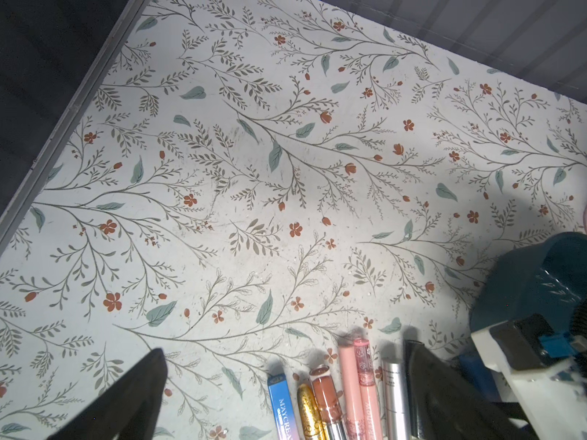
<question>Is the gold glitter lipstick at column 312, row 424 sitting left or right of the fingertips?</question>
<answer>My answer: right.</answer>
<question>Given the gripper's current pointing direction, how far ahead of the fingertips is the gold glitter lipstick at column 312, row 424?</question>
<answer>6.8 cm along the approach axis.</answer>
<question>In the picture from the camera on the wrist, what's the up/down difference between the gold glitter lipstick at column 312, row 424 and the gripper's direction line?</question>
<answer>About 18.5 cm down.</answer>
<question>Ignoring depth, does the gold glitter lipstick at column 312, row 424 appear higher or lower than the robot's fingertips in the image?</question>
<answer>The gold glitter lipstick at column 312, row 424 is lower in the image.</answer>
